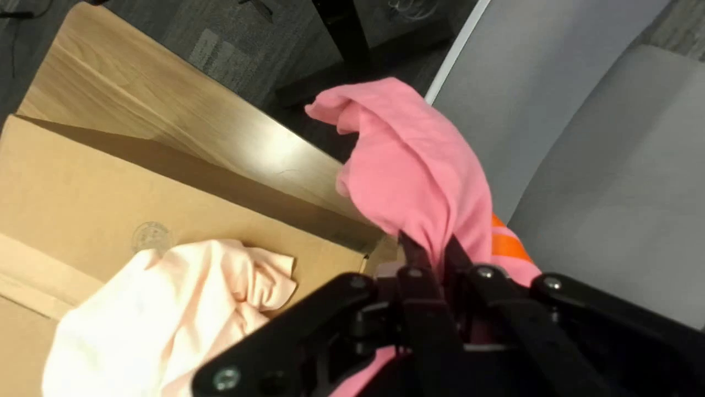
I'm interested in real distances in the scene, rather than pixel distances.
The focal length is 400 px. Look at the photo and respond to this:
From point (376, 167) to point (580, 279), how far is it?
77.6 cm

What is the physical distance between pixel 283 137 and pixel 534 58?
46.4 centimetres

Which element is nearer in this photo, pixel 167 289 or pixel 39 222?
pixel 167 289

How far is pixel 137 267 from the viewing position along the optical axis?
1.298ft

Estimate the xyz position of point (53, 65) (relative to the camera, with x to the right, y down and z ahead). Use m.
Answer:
(-0.569, -0.256, 0.765)

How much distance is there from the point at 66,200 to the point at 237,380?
49.4cm

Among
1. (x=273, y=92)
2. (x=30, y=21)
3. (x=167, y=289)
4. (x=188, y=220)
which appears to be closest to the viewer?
(x=167, y=289)

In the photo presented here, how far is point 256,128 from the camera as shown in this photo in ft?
2.31

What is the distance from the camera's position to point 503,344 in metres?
0.10

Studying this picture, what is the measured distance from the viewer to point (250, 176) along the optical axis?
71.0 centimetres

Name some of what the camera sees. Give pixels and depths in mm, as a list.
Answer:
- pink cloth [404,166]: 173 mm

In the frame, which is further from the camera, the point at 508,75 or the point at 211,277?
the point at 211,277

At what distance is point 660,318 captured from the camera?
10.5cm

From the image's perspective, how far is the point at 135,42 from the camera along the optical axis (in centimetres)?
73.6

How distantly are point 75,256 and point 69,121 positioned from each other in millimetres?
426

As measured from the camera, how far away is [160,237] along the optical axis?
451 millimetres

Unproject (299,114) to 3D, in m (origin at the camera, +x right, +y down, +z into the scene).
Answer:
(-0.196, -0.308, 1.444)

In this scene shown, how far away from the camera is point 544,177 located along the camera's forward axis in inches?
31.48
